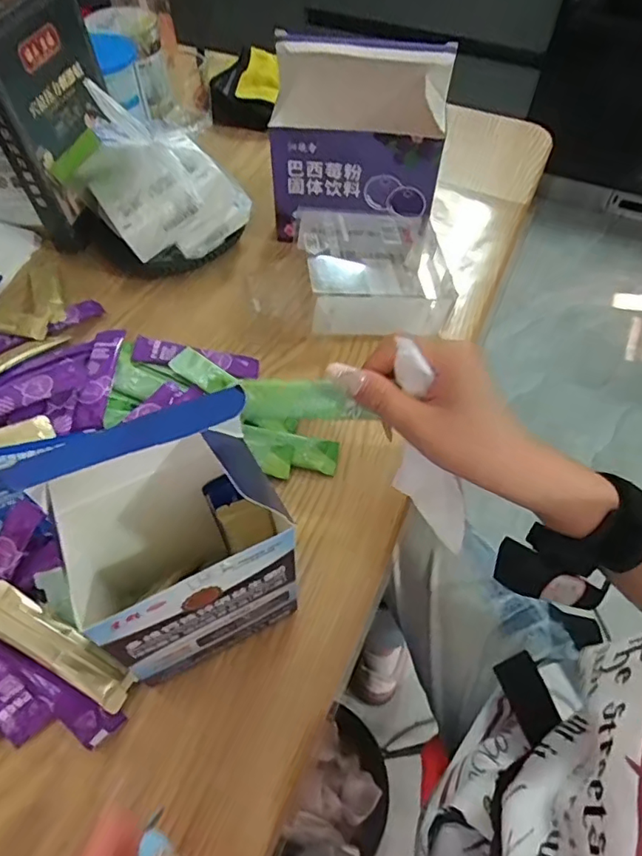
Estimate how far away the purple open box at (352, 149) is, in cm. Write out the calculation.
Endpoints: (284, 31), (284, 241)
Actual size ≈ 19.0 cm
Apparent size = 241 - 31 = 210 px
Focal length ≈ 550 px
Distance = focal length * actual size / apparent size = 550 * 19.0 / 210 = 49.8 cm
